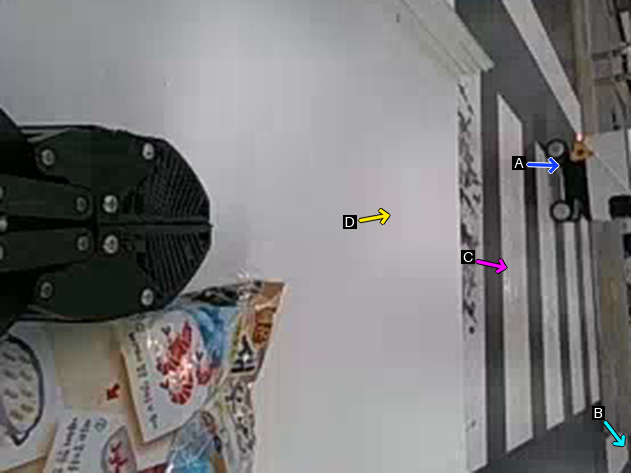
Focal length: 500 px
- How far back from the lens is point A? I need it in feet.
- Roughly 14.7 ft
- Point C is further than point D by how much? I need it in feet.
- Roughly 8.5 ft
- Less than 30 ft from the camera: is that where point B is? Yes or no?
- Yes
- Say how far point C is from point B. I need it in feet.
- Roughly 17.3 ft
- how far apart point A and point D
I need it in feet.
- Roughly 15.4 ft
